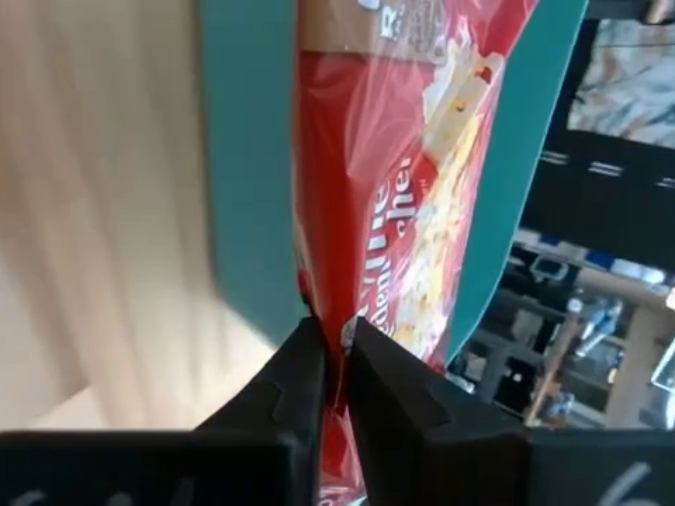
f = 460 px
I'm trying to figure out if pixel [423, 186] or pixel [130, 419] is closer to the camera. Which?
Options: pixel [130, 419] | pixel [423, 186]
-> pixel [423, 186]
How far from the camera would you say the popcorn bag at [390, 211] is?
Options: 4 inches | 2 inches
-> 4 inches
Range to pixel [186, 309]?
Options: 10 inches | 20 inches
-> 10 inches
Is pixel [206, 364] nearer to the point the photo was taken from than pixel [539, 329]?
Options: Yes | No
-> Yes
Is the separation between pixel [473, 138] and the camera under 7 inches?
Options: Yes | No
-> Yes
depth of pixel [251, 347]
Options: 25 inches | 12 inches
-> 12 inches
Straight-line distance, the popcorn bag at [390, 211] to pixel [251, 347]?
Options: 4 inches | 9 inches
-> 9 inches
